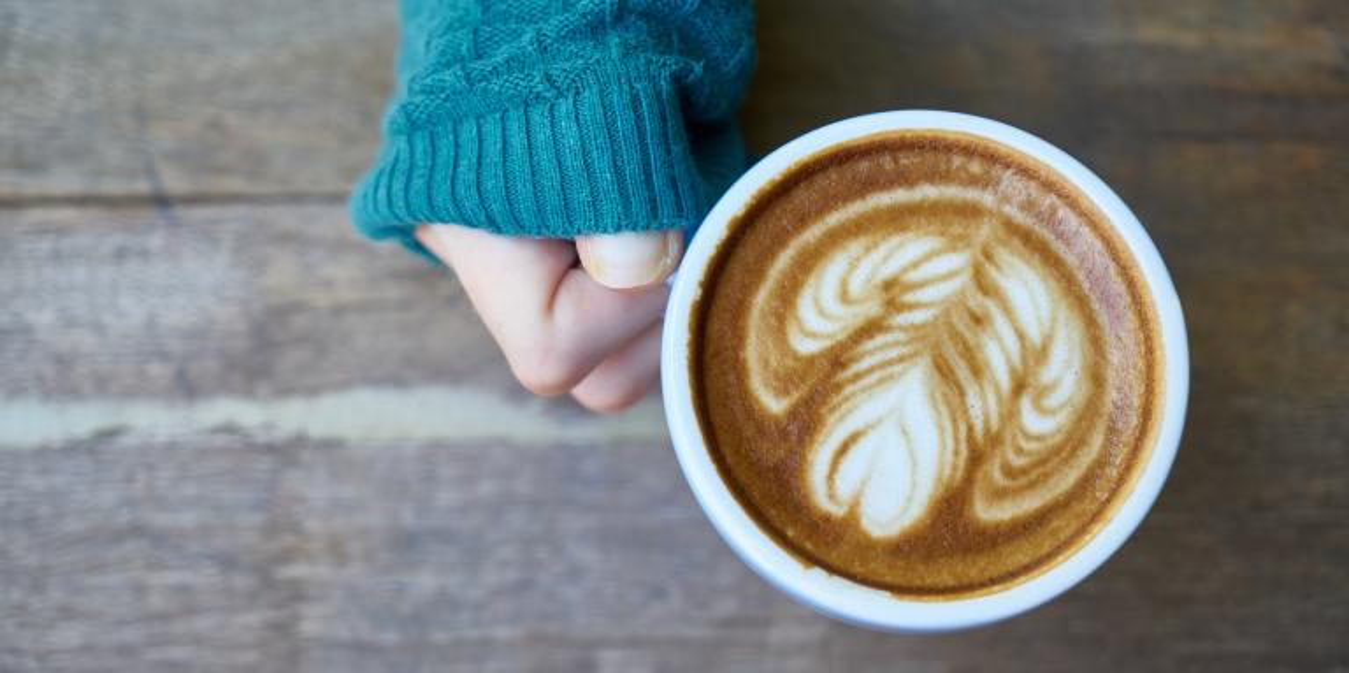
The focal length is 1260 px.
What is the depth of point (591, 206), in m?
0.269
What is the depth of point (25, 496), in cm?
35.4
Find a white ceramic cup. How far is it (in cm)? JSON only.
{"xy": [835, 586], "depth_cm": 24.0}
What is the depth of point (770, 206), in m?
0.253
